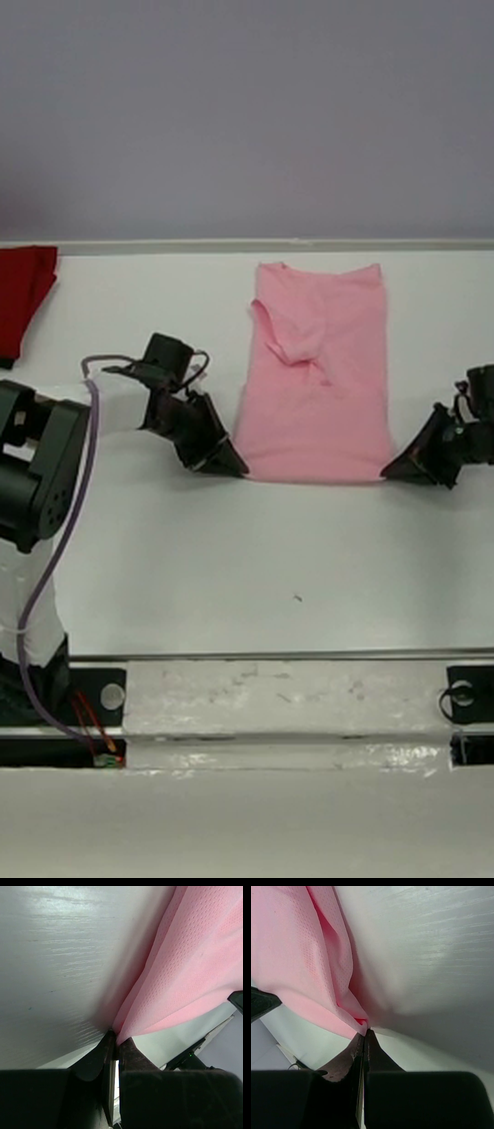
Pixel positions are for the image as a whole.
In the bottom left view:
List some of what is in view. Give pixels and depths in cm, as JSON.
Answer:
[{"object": "pink cloth", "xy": [201, 962], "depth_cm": 13.1}]

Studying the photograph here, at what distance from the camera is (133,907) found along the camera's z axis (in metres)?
0.079

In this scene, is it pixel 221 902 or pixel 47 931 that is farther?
pixel 221 902

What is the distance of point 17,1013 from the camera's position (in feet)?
0.262

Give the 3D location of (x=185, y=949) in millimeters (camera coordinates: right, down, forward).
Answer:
(31, -28, 96)

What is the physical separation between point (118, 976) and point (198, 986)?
0.078 metres

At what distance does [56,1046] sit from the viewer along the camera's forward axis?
11.5 cm

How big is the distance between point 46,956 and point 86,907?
0.071 ft

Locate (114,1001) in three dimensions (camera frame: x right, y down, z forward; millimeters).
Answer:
(-4, -4, 121)

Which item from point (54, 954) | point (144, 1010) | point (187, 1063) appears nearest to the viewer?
point (54, 954)

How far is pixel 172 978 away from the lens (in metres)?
0.106

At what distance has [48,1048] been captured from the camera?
4.42 inches

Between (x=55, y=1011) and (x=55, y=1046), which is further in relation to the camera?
(x=55, y=1046)

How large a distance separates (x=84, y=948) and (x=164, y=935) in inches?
1.59

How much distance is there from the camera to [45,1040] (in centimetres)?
10.4

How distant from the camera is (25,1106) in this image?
0.100 feet

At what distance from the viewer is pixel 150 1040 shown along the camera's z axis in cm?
23.7

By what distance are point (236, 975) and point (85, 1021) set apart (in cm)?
17.5
